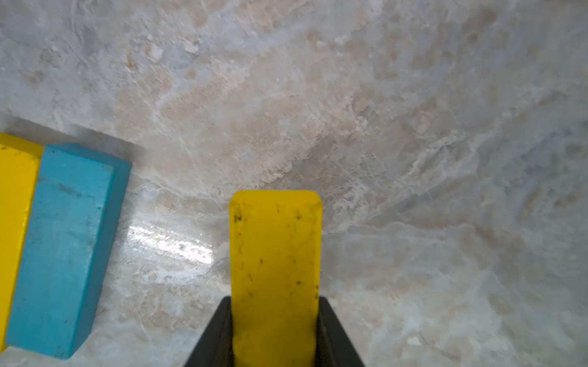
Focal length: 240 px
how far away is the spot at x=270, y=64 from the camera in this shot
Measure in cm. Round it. 11 centimeters
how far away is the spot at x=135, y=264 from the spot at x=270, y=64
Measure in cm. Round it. 11 centimeters
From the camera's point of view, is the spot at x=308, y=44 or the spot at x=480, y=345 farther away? the spot at x=480, y=345
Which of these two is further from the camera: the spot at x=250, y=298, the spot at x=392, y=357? the spot at x=392, y=357
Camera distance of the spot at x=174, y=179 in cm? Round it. 11 centimeters
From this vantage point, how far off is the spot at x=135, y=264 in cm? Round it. 12 centimeters
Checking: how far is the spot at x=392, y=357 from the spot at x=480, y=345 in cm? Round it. 5 centimeters
